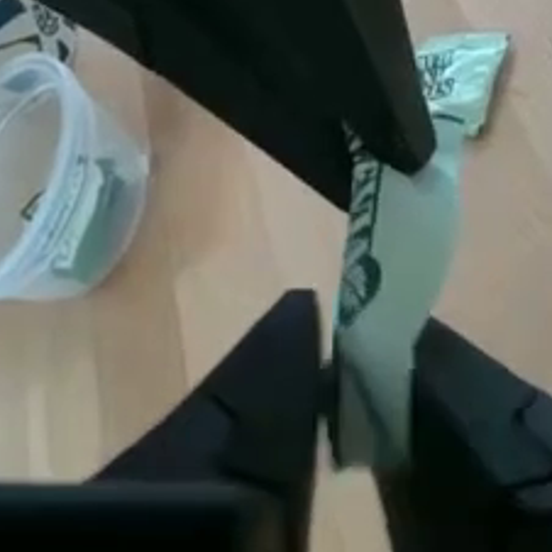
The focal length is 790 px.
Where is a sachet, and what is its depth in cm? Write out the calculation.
Pixel: (394, 262)
Opposite edges: (348, 231), (450, 256)
Size in the image = √((450 − 348)² + (256 − 231)²) = 105 px
Real size ≈ 1.3 cm
Depth = focal length × real size / size in the image = 790 × 1.3 / 105 = 9.8 cm
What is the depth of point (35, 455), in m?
0.322
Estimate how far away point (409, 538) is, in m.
0.080
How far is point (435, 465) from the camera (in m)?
0.070
